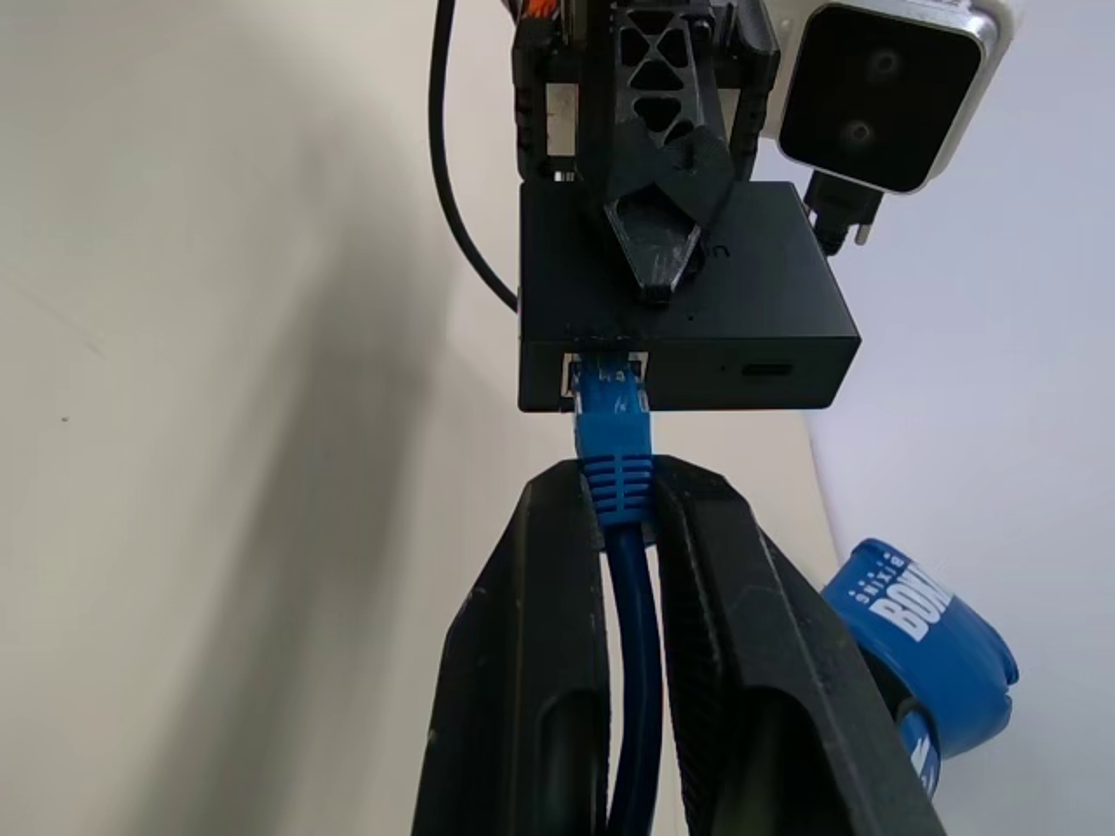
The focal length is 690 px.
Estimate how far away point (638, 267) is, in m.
0.11
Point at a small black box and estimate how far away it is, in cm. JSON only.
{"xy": [753, 335], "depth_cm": 10.6}
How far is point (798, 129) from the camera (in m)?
0.18
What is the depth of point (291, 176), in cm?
25.9
